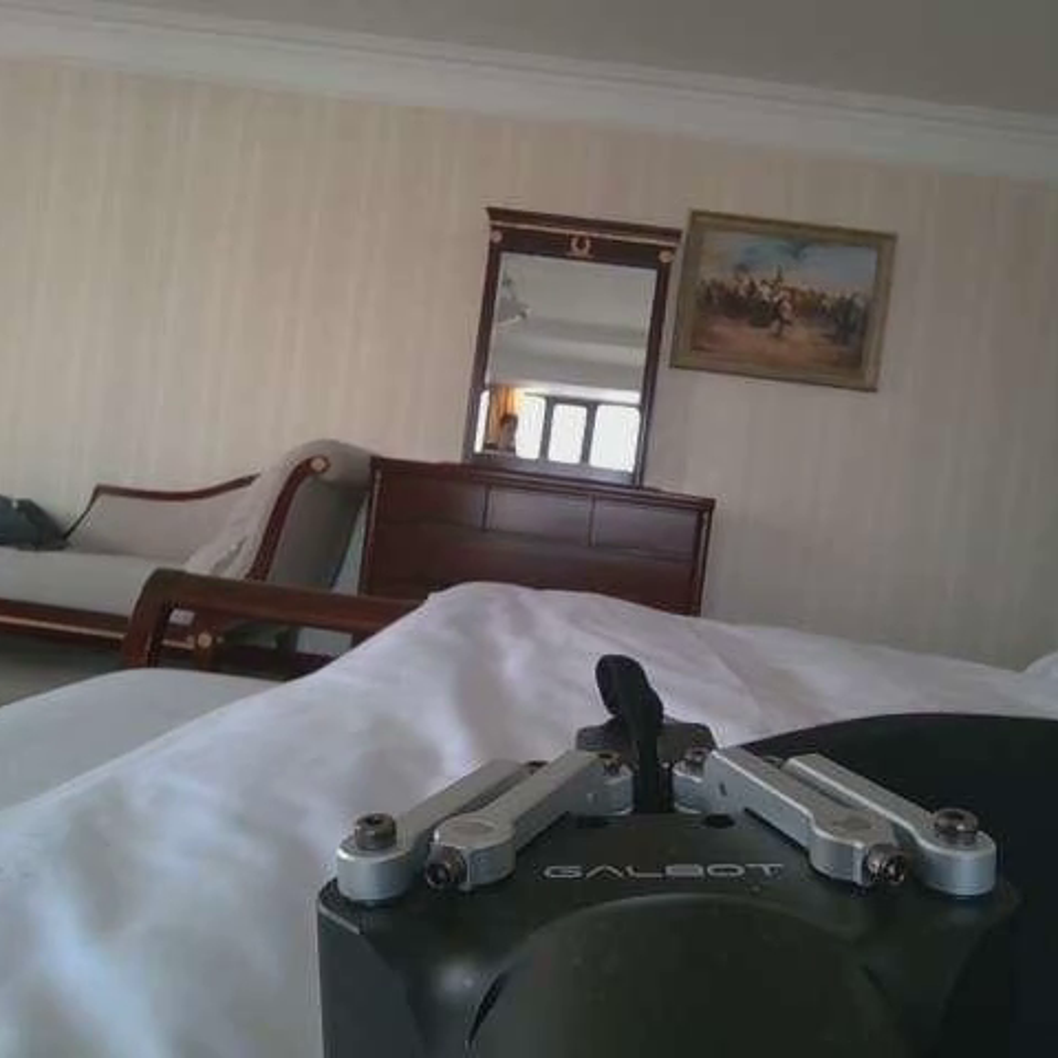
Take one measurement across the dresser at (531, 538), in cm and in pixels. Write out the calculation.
True size ≈ 114.8 cm
Endpoints: (368, 527), (707, 550)
Size in pixels = √((707 - 368)² + (550 - 527)²) = 340 px
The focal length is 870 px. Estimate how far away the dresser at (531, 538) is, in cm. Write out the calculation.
Distance from the camera = focal length · true size / size in pixels = 870 · 114.8 / 340 = 293.8 cm
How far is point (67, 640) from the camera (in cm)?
293.7
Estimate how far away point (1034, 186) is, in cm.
335.8
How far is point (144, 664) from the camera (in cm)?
137.5
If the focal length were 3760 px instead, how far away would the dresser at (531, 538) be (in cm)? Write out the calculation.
Distance from the camera = focal length · true size / size in pixels = 3760 · 114.8 / 340 = 1269.6 cm
